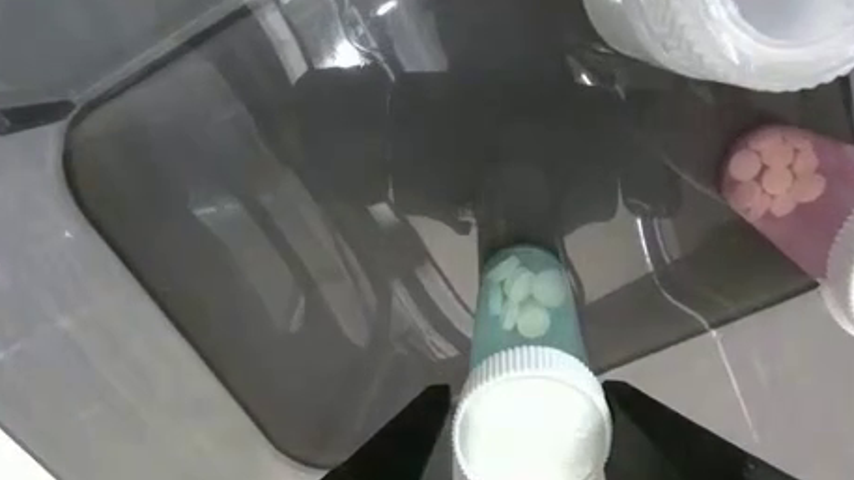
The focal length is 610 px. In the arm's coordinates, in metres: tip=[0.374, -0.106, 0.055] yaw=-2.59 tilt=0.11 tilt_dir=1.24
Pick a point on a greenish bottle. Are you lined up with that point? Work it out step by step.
Greenish bottle: at (524, 383)
Going straight down, the gripper lands at: (538, 418)
Error right in the image ≈ -0.003 m
Error up in the image ≈ 0.015 m
Image right, in the arm's axes = (cos(yaw), sin(yaw)) = (cos(-2.59), sin(-2.59)) = (-0.852, -0.524)
Image up, in the arm's axes = (-sin(yaw), cos(yaw)) = (0.524, -0.852)
Move = error right × image right + error up × image up = -0.003 × (-0.852, -0.524) + 0.015 × (0.524, -0.852) = (0.010, -0.011) m
Target = tip + move = (0.374, -0.106) + (0.010, -0.011) = (0.384, -0.117) m
Length of the move = √(0.010² + (-0.011)²) = 0.015 m
Lined up (within 0.02 m)? 0.015 < 0.02, so yes
